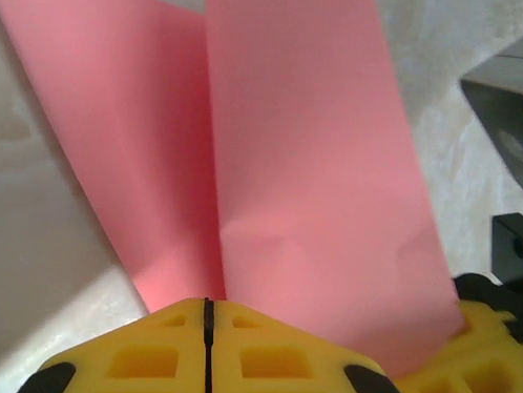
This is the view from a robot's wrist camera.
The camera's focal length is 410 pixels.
[request] how far do I still have to push forward to be even with the thin pink-red paper sheet at pixel <235, 140>
In cm, please.
[reply] 2.7
[request] how much do we shift the wrist sideways to center the fingers on the thin pink-red paper sheet at pixel <235, 140>
In cm, please.
[reply] 0.6 to the right
